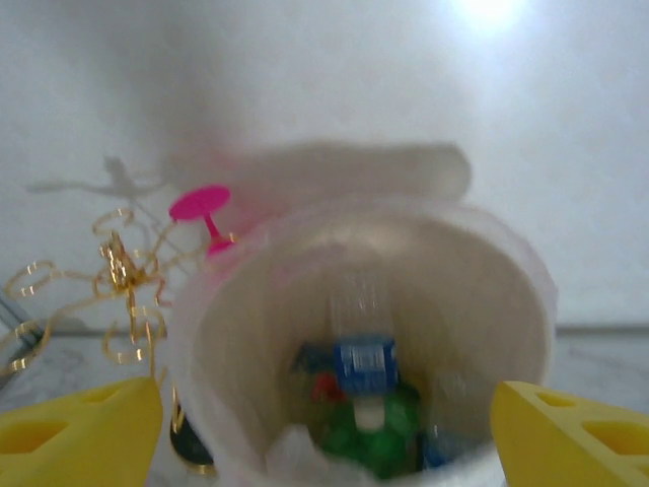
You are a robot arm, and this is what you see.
Tell me the distance between the camera and the bin at (203, 304). In centimetres, please. 33.3
How far is the blue-labelled bottle at (363, 365) from the end effector fingertips (centimetres)? 30.2
How far to the side of the end effector does the bin at (203, 304) lie (centimetres)? Positive means right. -10.4
